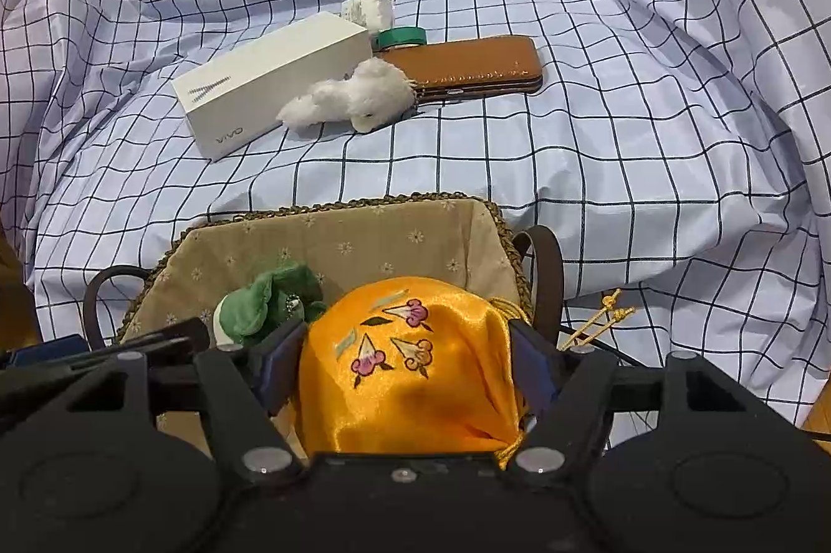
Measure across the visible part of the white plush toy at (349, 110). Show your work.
Physical size ≈ 4.5 cm
Edge pixels: (335, 80), (359, 131)
Apparent size = √((359 − 335)² + (131 − 80)²) = 56 px
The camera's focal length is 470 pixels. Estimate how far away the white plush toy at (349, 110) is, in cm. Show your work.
Depth = focal length × physical size / apparent size = 470 × 4.5 / 56 = 37.8 cm
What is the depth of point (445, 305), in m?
0.12
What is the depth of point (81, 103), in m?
0.47
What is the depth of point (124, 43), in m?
0.55
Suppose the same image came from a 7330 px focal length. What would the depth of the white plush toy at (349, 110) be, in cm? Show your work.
Depth = focal length × physical size / apparent size = 7330 × 4.5 / 56 = 589.0 cm
